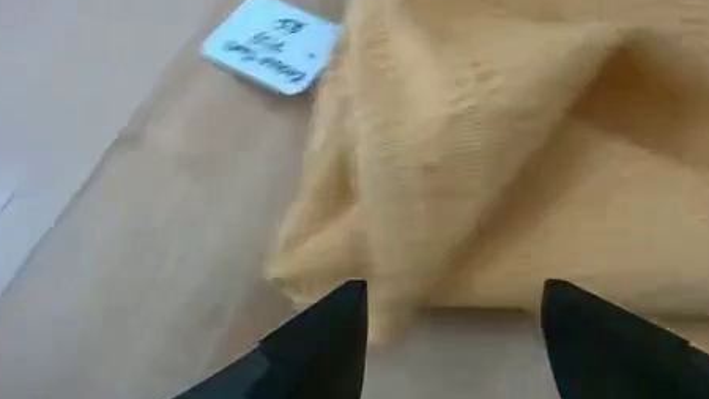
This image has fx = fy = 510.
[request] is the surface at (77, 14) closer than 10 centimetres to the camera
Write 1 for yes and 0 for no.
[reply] 0
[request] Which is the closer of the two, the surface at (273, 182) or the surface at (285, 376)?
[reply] surface at (285, 376)
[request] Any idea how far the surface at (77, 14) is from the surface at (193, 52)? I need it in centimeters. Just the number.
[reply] 4.9
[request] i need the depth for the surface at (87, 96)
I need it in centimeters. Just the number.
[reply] 19.4
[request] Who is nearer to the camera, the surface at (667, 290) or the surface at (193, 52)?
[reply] surface at (667, 290)
